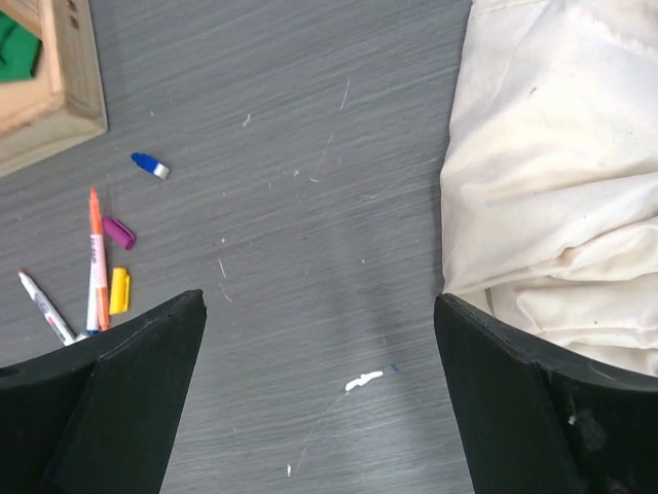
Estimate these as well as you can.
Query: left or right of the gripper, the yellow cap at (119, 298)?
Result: Left
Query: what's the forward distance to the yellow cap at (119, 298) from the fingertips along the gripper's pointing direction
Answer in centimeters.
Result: About 12 centimeters
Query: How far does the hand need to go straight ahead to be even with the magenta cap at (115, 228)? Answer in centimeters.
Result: About 17 centimeters
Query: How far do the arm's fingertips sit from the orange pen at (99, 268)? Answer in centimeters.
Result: About 30 centimeters
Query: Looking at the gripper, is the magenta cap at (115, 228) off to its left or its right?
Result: Left
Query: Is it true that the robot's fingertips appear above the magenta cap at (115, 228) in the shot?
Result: No
